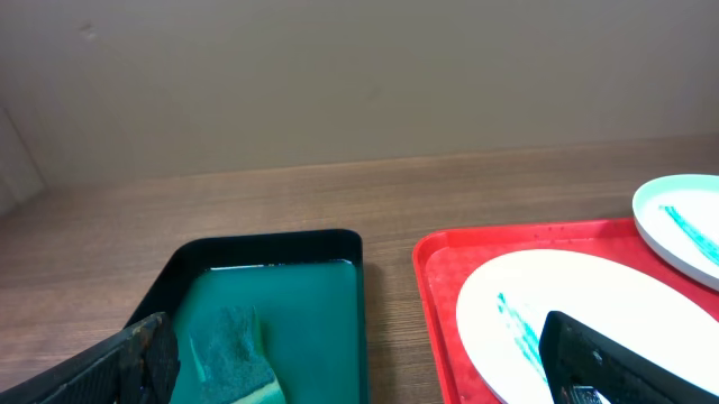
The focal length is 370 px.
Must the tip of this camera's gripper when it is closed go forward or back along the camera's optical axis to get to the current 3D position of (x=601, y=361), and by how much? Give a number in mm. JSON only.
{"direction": "back", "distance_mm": 25}

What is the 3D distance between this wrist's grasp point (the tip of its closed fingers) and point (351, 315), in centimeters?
23.4

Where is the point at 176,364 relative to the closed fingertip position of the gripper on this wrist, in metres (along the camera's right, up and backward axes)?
(-0.049, -0.010, -0.002)

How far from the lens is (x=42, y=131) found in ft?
1.880

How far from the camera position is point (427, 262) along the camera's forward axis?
0.374 m

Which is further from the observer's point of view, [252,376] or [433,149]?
[433,149]

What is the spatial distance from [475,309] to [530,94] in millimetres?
411

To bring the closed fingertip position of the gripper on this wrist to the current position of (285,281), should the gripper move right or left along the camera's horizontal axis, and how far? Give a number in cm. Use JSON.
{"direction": "left", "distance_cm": 7.3}

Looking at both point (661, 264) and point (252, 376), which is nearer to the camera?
point (252, 376)

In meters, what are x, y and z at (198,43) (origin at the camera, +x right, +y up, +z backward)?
(-0.232, 0.229, -0.518)

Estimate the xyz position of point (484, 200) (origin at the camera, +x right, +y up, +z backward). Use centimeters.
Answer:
(16.4, 0.3, -48.0)

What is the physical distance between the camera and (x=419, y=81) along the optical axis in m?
0.557

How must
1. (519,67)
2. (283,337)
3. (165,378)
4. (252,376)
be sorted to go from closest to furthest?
(165,378), (252,376), (283,337), (519,67)

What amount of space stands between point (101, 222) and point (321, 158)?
331 mm

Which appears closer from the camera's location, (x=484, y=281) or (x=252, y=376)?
(x=252, y=376)

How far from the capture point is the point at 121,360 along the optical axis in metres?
0.075

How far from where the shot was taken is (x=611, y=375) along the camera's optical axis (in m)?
0.068

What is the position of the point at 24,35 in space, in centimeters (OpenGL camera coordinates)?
(-47.0, 23.5, -50.6)

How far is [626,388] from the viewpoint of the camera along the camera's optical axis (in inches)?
2.55

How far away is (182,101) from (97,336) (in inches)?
14.34

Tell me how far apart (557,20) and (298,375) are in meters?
0.572

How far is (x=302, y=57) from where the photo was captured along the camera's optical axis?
53.3cm

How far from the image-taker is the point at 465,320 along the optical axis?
29.3 cm

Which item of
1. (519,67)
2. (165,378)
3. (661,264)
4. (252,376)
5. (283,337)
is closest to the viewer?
(165,378)

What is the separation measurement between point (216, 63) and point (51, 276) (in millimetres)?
343

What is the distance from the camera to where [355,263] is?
374mm

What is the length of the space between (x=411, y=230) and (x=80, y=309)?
1.153 ft
